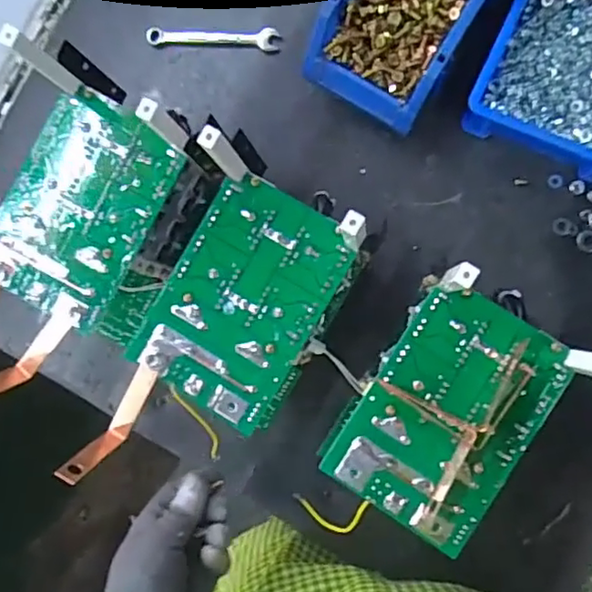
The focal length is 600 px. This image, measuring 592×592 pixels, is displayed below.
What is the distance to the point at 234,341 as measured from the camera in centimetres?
43.4

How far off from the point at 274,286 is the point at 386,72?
9.11 inches

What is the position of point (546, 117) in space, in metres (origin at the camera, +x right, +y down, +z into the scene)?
(0.221, -0.158, 0.525)

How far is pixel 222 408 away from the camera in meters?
0.431

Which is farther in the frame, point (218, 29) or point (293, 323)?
point (218, 29)

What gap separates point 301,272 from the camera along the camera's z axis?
431 mm

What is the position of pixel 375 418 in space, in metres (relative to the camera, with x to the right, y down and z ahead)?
(0.056, 0.087, 0.422)

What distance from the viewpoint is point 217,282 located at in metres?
0.438

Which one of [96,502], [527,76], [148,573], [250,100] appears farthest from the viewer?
[96,502]

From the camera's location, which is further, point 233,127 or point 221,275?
point 233,127

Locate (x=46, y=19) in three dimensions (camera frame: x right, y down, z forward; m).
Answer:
(-0.254, -0.282, 0.608)

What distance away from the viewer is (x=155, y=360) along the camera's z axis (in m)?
0.437

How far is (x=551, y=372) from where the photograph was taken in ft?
1.339

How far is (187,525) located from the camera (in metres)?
0.442

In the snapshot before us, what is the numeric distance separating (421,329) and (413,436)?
0.076m

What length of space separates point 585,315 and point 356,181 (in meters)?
0.239

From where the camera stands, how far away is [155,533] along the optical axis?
1.434ft

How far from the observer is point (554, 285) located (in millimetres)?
542

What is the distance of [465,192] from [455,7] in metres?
0.156

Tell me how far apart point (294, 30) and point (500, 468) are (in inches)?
16.82

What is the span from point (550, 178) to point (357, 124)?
7.19 inches

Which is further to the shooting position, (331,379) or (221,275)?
(331,379)

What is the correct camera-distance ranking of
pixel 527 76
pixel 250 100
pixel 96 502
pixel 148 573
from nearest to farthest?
pixel 148 573 < pixel 527 76 < pixel 250 100 < pixel 96 502
